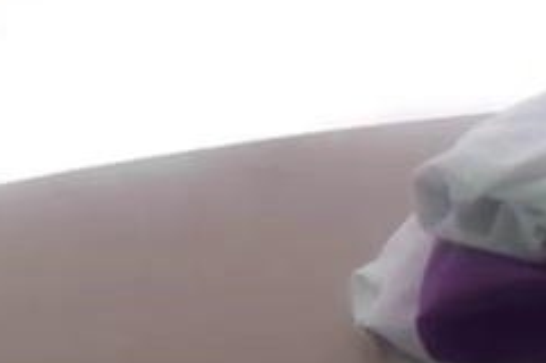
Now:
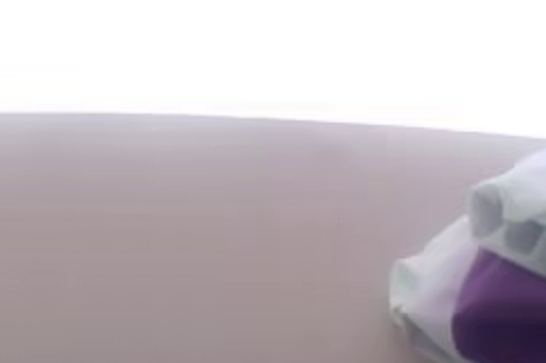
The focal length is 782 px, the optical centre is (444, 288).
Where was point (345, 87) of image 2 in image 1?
[277, 105]
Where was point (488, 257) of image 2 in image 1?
[445, 247]
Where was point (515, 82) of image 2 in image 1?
[451, 65]
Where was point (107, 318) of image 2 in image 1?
out of view
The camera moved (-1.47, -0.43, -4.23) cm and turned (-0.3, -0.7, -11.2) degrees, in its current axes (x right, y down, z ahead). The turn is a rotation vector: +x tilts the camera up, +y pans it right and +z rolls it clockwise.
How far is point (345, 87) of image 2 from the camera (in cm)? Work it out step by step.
Match in image 1: (277, 105)
Lens distortion: too large to triangulate
Estimated depth: about 82.9 cm
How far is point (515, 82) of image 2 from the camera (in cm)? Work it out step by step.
Match in image 1: (451, 65)
Lens distortion: too large to triangulate
Estimated depth: about 82.8 cm
